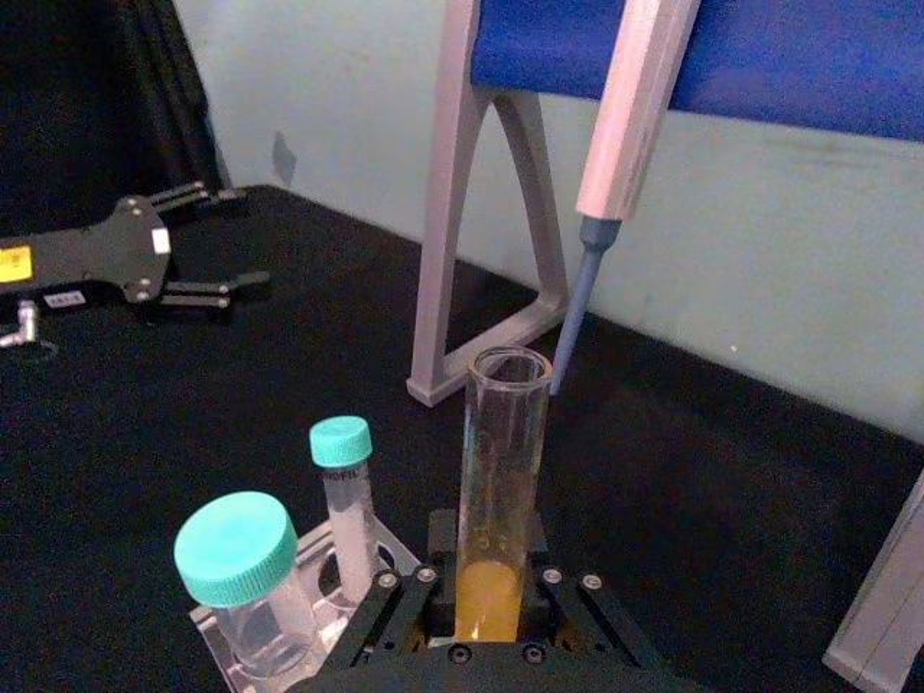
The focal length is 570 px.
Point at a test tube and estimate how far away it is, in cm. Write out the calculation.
Location: (480, 573)
Opposite edges: (462, 490), (534, 499)
Apparent span = sqrt((534 - 462)^2 + (499 - 490)^2) = 73 px
Real span: about 1.6 cm
Distance = focal length * real span / apparent span = 570 * 1.6 / 73 = 12.5 cm
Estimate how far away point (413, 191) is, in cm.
60.6
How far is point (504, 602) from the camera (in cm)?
13.4
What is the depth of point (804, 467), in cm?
33.3
